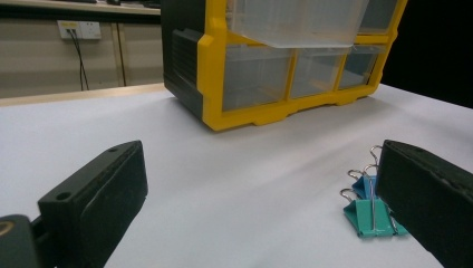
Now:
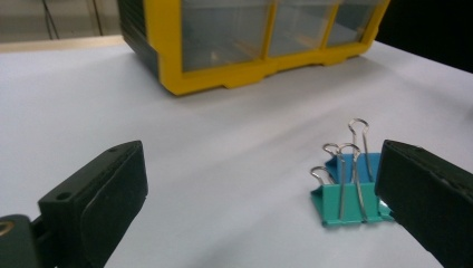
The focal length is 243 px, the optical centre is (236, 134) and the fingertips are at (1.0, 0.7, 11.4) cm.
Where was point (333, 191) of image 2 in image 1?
[364, 205]
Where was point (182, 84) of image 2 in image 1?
[221, 121]
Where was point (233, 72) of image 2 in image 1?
[262, 111]
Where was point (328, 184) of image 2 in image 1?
[359, 200]
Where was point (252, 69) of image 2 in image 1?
[277, 109]
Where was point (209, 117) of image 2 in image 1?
[244, 149]
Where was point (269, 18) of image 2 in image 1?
[290, 66]
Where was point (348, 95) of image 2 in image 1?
[363, 129]
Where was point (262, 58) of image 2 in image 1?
[285, 99]
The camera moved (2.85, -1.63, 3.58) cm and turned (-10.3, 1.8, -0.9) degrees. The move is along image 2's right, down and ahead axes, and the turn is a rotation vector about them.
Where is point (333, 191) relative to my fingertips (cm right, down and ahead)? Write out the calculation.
Same point in image 1: (364, 205)
Lens distortion: small
With the camera's turn undone = (364, 205) rotated by (10.3, -1.8, 0.9) degrees = (349, 161)
Shift in y = 161 - 191 = -30 px
Pixels from centre = 161 - 134 = 27 px
Depth = (focal length * move down - pixels from centre * move ahead) / shift = (243 * (-1.63) - 27 * 3.58) / (-30) = (-396.09 - 96.66) / (-30) = -492.75 / (-30) = 16.4 cm
Right of the camera = (x - centre x) * depth / focal length = (333 - 236) * 16.4 / 243 = 6.5 cm
Down from the camera = (y - centre y) * depth / focal length = (191 - 134) * 16.4 / 243 = 3.8 cm
Offset = (right, down, depth) - fingertips = (6.5, 3.8, 16.4) - (1.0, 0.7, 11.4) = (5.5, 3.1, 5.0) cm
Between the fingers? no
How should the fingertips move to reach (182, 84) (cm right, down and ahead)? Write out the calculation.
Same point in image 1: (221, 121)
Lens distortion: small
With the camera's turn undone = (221, 121) rotated by (10.3, -1.8, 0.9) degrees = (213, 76)
Shift in x = 213 - 182 = 31 px
Pixels from centre = 213 - 236 = -23 px
Depth = (focal length * move right - pixels from centre * move ahead) / shift = (243 * 2.85 - (-23) * 3.58) / 31 = (692.55 - (-82.34)) / 31 = 774.89 / 31 = 25.0 cm
Right of the camera = (x - centre x) * depth / focal length = (182 - 236) * 25.0 / 243 = -5.6 cm
Down from the camera = (y - centre y) * depth / focal length = (84 - 134) * 25.0 / 243 = -5.1 cm
Offset = (right, down, depth) - fingertips = (-5.6, -5.1, 25.0) - (1.0, 0.7, 11.4) = (-6.6, -5.8, 13.6) cm
Between the fingers? no
